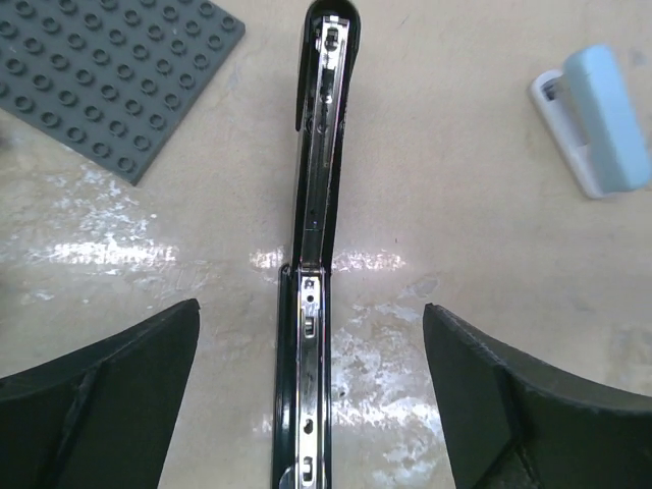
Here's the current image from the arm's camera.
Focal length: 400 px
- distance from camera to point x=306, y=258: 22.8 centimeters
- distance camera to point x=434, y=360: 13.4 centimeters
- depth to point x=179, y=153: 24.9 centimeters
